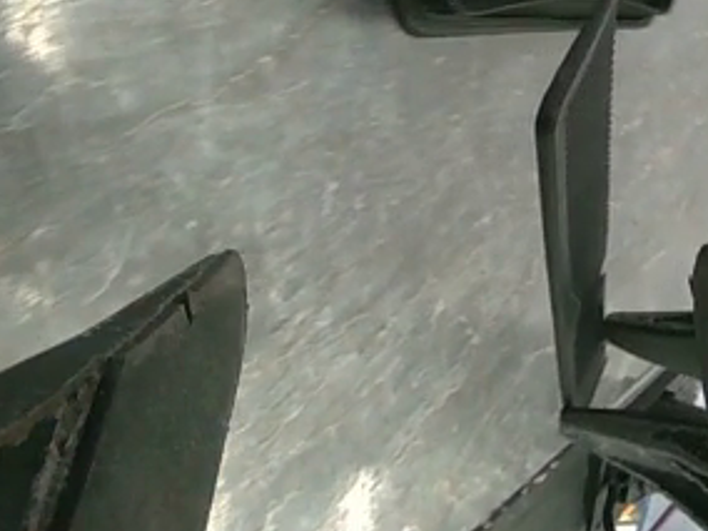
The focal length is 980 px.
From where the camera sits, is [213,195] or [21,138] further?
[213,195]

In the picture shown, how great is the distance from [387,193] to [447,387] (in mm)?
108

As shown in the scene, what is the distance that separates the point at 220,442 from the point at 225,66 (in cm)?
12.6

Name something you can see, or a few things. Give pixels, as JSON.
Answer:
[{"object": "comb", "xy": [577, 185]}]

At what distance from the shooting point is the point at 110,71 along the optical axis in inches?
8.49

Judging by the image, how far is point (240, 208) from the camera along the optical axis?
0.864 feet

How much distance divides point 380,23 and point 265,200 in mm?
66

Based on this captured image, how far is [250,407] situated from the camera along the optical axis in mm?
293

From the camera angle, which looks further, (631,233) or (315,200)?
(631,233)

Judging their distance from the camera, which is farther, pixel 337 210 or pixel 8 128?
pixel 337 210

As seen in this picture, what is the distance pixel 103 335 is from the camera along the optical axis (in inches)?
4.31

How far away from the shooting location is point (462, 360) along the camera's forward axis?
15.84 inches

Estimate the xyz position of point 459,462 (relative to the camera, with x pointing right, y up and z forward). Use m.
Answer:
(0.046, -0.083, 0.427)

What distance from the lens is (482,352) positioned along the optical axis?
1.371 feet

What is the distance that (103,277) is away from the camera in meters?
0.232

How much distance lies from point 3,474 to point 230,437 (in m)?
0.212

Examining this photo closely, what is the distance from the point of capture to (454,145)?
35.0 centimetres

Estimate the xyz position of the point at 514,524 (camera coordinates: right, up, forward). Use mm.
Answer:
(81, -128, 499)
